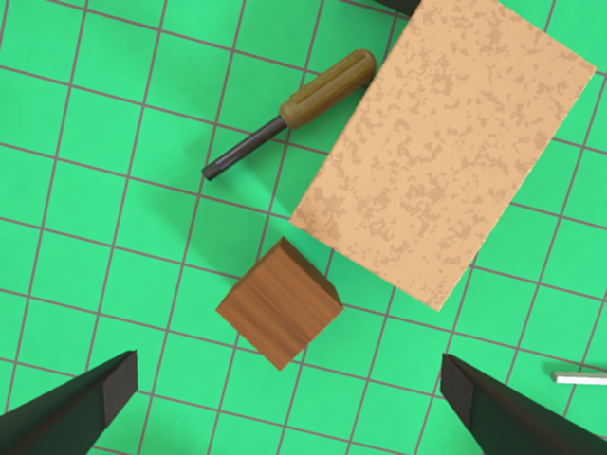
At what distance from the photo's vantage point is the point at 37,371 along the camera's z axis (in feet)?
0.701

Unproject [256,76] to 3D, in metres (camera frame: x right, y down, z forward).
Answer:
(-0.027, -0.088, 0.200)

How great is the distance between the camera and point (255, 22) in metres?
0.197

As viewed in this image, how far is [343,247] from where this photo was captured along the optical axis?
0.505 feet

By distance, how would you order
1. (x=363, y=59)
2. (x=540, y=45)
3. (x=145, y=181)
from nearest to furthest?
(x=540, y=45) → (x=363, y=59) → (x=145, y=181)

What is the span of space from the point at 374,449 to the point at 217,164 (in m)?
0.204

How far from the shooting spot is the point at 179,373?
21.5cm

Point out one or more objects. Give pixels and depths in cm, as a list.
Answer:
- box (441, 143): 15.0 cm
- block (281, 303): 16.6 cm
- screwdriver (303, 106): 18.5 cm

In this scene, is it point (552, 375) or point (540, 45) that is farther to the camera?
point (552, 375)

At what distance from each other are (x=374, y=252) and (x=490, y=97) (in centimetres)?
8.4

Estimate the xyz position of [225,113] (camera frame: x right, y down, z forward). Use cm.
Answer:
(-4.6, -6.7, 20.1)

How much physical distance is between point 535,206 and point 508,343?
0.088 meters

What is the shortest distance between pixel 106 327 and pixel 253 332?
10.8 cm

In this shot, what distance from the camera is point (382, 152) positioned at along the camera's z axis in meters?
0.150

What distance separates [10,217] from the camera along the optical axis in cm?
20.5

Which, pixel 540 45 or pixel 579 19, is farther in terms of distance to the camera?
pixel 579 19

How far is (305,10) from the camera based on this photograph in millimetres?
197

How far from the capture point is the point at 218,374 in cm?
21.5
